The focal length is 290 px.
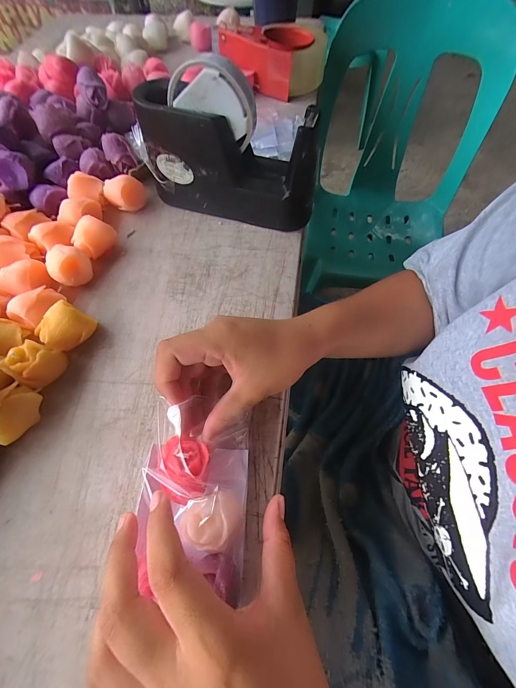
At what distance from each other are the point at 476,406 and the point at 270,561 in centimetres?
18.0

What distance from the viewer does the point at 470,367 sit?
216 mm

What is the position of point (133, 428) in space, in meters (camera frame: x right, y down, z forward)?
(-0.103, 0.069, 0.241)

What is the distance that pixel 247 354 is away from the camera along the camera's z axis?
0.658ft

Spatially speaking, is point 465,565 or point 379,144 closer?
point 465,565

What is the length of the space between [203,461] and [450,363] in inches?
7.96

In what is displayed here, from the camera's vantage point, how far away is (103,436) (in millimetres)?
239

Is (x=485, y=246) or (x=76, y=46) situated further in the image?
(x=76, y=46)

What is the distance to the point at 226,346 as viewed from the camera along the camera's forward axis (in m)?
0.196

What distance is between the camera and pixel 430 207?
31.67 inches

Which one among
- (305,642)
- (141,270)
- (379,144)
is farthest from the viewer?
(379,144)

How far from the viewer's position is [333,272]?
28.24 inches

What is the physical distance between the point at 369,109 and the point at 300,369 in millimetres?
2400

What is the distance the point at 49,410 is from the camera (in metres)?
0.248

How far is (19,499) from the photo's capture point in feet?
0.724

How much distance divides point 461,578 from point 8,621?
30.9 cm

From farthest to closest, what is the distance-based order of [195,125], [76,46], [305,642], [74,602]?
[76,46]
[195,125]
[74,602]
[305,642]

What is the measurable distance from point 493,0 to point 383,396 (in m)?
0.863

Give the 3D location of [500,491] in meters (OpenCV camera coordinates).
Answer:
(0.164, 0.100, 0.198)

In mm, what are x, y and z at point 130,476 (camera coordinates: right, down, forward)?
(-98, 102, 226)

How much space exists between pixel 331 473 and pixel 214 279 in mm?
287

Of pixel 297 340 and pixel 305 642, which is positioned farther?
pixel 297 340

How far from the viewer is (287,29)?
46.6 cm
